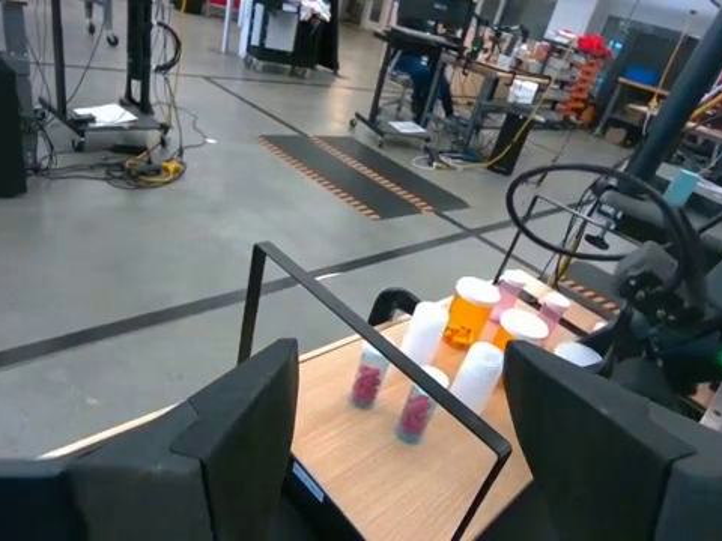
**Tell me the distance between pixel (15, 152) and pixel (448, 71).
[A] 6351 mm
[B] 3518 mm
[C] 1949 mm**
[B]

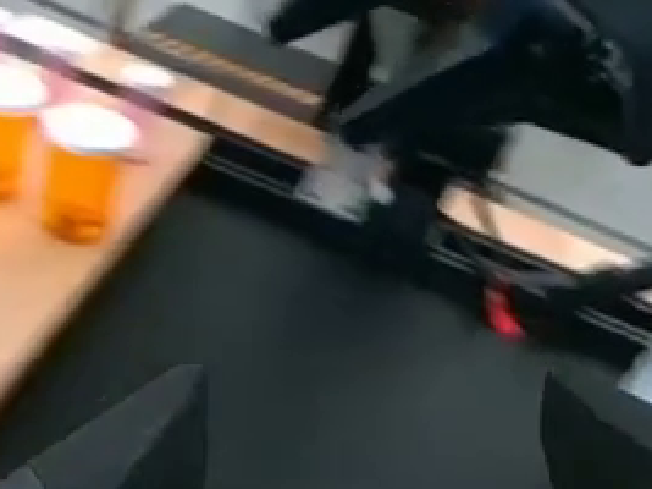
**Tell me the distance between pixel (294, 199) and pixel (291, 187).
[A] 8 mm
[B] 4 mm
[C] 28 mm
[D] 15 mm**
[C]

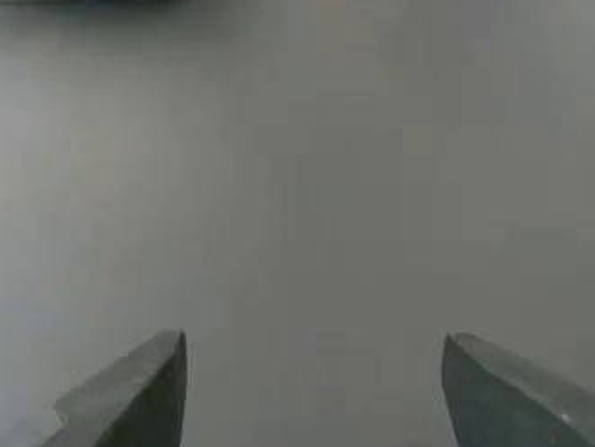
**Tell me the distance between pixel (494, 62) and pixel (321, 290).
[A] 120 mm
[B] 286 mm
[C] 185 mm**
[A]

